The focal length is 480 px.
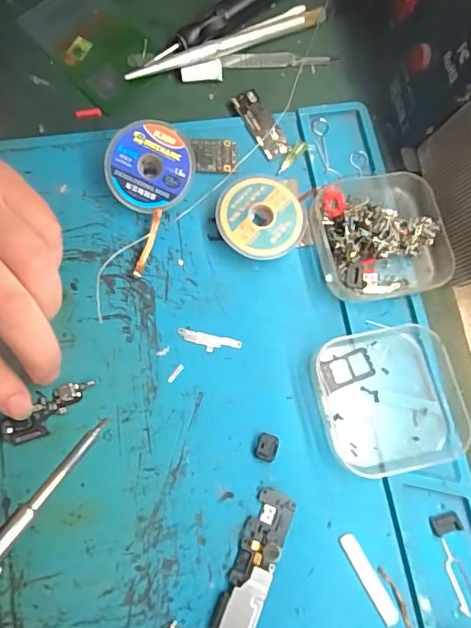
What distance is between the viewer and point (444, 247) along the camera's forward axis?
0.827 feet

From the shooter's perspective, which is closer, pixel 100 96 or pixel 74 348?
pixel 74 348

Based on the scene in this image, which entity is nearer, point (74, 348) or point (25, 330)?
point (25, 330)

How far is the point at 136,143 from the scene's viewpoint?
234 millimetres

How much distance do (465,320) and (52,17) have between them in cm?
29.3

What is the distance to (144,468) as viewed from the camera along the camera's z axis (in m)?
0.224

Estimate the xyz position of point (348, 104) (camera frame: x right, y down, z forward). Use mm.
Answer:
(63, -120, 276)

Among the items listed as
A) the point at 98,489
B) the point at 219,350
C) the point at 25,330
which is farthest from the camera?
the point at 219,350

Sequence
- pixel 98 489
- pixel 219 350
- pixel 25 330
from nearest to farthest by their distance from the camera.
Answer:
pixel 25 330 < pixel 98 489 < pixel 219 350

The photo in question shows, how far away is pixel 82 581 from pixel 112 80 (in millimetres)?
257

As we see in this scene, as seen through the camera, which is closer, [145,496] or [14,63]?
[145,496]

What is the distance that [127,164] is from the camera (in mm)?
235

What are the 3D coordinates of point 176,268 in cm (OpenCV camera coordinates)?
(-3.2, -2.4, 24.5)

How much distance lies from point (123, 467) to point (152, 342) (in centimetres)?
6.0

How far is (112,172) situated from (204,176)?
51 mm

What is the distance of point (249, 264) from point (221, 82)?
0.112 m

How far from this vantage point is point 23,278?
18.5 cm

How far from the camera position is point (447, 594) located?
23.7cm

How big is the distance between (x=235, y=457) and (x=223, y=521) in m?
0.028

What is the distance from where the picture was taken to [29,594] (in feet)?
0.672

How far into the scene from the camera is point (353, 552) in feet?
0.763

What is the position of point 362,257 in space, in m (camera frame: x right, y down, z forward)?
(0.063, -0.030, 0.253)

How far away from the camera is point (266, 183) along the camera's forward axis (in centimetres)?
24.8
